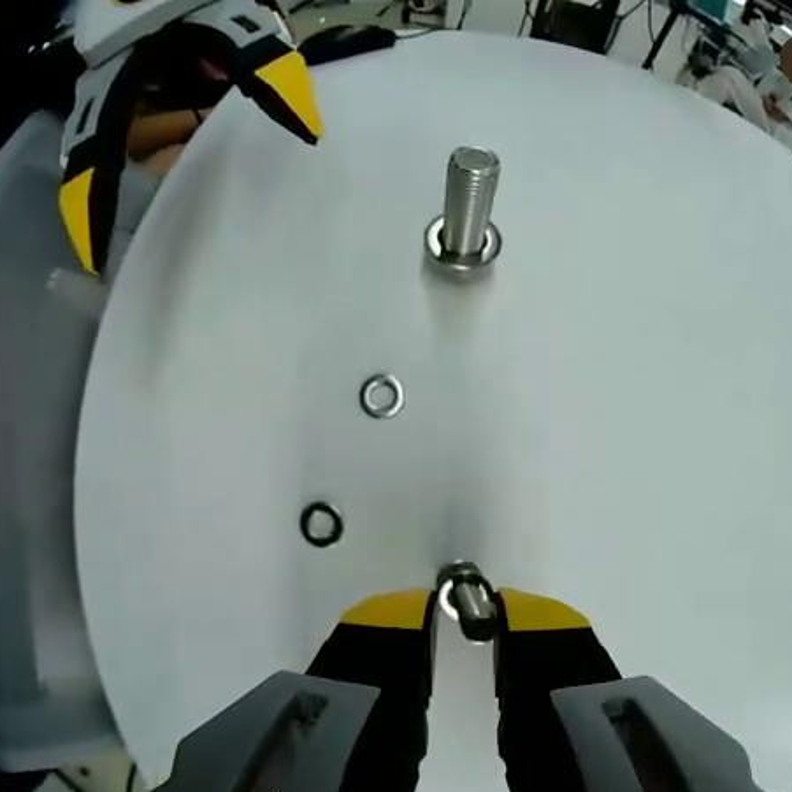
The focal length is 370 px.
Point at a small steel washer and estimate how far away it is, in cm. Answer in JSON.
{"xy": [380, 381], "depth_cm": 15.9}
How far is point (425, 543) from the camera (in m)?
0.15
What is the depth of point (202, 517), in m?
0.14
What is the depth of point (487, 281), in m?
0.17
